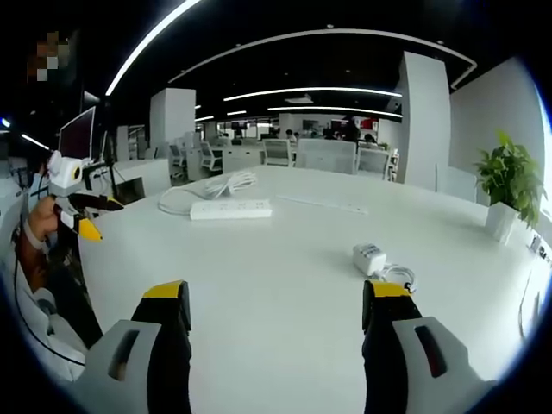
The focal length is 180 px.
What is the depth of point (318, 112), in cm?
473.8
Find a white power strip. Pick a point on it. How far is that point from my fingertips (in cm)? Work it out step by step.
Where the fingertips would meet: at (291, 280), depth: about 12.8 cm
White power strip: at (221, 209), depth: about 43.1 cm
Forward = object depth - fingertip depth = 43.1 - 12.8 = 30.3 cm
Right of the fingertips: about -14.5 cm
Down from the fingertips: about -4.7 cm
Distance = sqrt(forward^2 + right^2 + down^2) = sqrt(30.3^2 + (-14.5)^2 + (-4.7)^2) = 33.9 cm
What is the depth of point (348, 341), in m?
0.148
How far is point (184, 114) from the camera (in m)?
4.103
